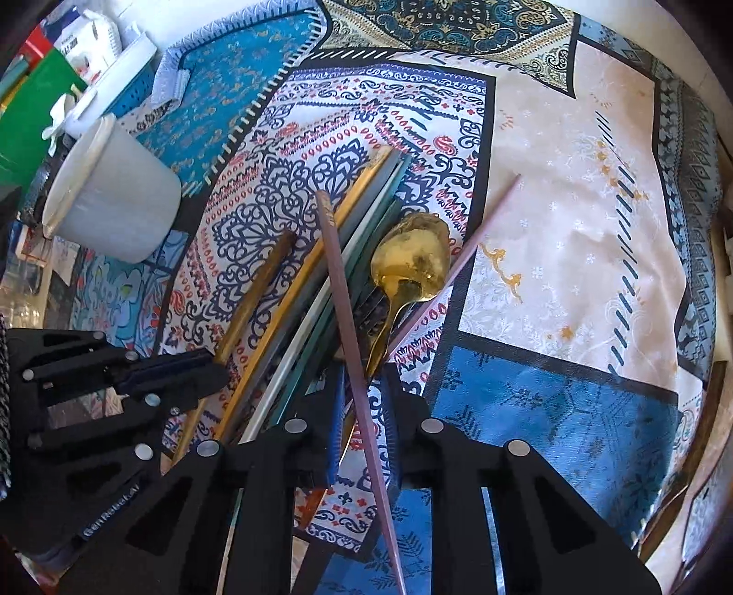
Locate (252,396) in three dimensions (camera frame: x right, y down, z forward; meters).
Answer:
(-0.056, 0.049, 0.136)

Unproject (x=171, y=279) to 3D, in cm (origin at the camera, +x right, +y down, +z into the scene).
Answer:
(-12.7, -1.6, 16.2)

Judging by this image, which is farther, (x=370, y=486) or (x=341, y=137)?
(x=341, y=137)

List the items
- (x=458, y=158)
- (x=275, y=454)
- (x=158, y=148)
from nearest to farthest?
(x=275, y=454)
(x=458, y=158)
(x=158, y=148)

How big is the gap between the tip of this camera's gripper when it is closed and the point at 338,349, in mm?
18

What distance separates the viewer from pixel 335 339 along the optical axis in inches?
5.22

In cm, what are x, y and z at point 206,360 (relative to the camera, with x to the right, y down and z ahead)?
(-8.2, 3.1, 13.5)

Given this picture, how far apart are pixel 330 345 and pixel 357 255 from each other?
0.045 meters

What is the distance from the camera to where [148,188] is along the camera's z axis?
0.463 ft

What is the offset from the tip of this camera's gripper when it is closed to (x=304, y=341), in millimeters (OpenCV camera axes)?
(-27, -18, 3)

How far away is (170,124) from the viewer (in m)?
0.211

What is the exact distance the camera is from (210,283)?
0.515 feet

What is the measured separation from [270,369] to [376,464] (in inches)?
2.77

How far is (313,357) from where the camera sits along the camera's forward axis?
13.2cm

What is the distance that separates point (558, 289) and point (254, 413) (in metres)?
0.169

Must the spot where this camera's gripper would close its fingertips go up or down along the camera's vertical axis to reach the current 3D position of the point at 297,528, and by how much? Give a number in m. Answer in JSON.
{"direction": "down", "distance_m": 0.092}

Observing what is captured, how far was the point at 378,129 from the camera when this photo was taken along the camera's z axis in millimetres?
154

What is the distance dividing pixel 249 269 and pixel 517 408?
0.523ft

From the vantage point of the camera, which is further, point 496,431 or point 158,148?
point 158,148

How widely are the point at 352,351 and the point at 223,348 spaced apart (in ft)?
0.254

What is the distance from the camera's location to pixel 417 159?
0.144m

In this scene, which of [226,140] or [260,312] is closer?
[260,312]

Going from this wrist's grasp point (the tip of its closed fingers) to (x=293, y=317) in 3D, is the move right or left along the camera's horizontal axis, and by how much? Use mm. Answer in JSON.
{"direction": "left", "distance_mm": 33}

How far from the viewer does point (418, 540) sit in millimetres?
107

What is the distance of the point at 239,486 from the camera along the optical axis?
63 millimetres

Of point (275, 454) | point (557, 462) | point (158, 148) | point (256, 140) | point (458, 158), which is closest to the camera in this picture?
point (275, 454)

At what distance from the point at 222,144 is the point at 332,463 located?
0.226 metres
